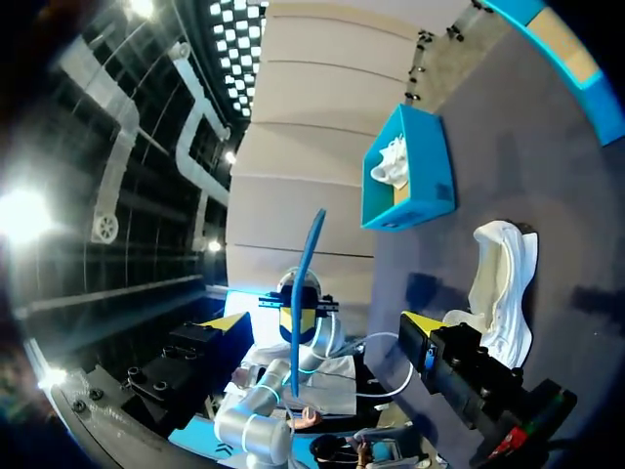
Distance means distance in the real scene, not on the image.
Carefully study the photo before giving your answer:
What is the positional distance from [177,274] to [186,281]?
1.124 feet

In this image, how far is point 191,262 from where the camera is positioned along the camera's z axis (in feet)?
16.15

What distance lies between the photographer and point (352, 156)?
2.02 metres

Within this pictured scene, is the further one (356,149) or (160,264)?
(160,264)

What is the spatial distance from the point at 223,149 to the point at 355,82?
471.4cm

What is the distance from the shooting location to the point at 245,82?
3.59 metres

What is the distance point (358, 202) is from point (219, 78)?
16.292ft

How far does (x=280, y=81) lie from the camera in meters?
1.76

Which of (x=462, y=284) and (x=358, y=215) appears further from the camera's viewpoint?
(x=358, y=215)

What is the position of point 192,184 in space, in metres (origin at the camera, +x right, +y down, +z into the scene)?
(-3.614, -1.515, 4.567)

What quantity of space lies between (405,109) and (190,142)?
535.8 centimetres

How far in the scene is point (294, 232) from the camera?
1938 mm

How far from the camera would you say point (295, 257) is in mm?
1977

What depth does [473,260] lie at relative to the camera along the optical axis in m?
0.36

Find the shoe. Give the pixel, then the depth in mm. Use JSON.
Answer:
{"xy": [500, 278], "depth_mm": 257}

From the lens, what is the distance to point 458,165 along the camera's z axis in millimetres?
417

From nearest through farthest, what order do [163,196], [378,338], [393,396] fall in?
[393,396] → [378,338] → [163,196]

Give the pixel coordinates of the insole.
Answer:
(296, 332)

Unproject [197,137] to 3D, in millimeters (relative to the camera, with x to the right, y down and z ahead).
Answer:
(-3322, -2654, 4055)
